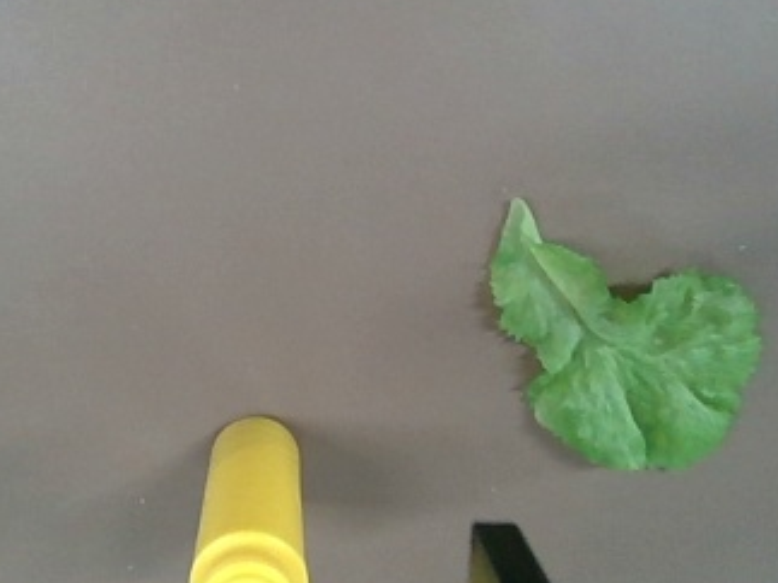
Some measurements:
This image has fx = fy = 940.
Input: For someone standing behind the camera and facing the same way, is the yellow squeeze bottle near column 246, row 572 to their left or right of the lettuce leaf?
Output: left
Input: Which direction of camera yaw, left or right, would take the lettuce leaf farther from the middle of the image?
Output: left
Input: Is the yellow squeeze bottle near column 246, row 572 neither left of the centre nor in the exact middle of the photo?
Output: no
